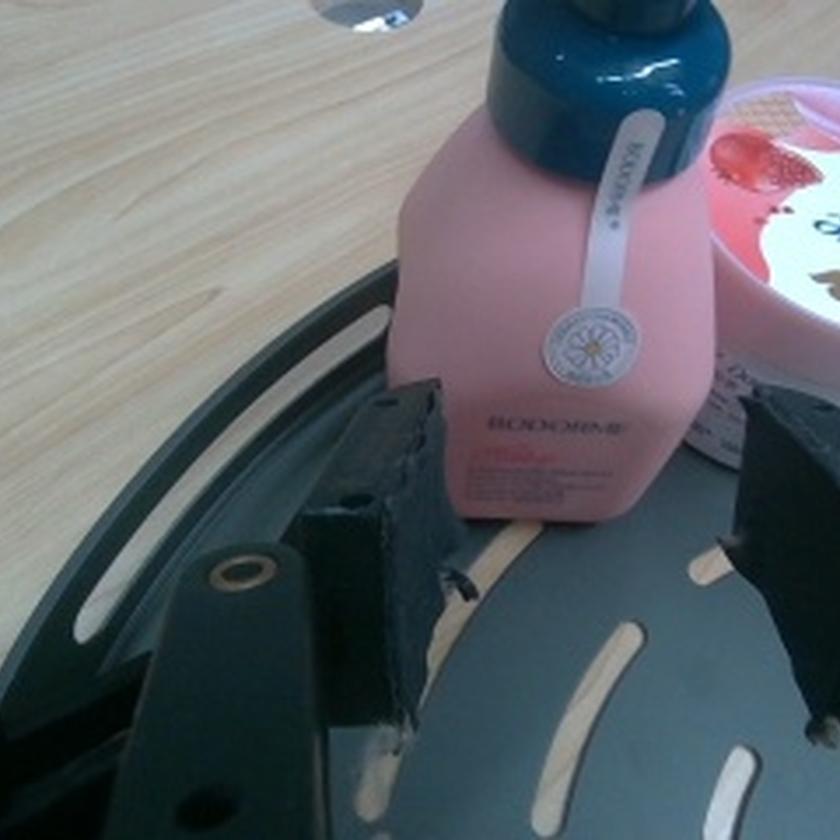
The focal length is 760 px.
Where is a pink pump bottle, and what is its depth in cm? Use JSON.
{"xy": [554, 320], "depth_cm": 13.6}
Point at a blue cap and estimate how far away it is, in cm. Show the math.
Pixel: (600, 61)
Edge pixels: (488, 91), (719, 91)
Size in pixels = 719 - 488 = 231 px
True size ≈ 3.7 cm
Distance = focal length · true size / size in pixels = 760 · 3.7 / 231 = 12.2 cm
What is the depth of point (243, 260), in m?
0.249
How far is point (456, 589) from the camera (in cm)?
20.1
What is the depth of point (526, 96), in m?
0.118
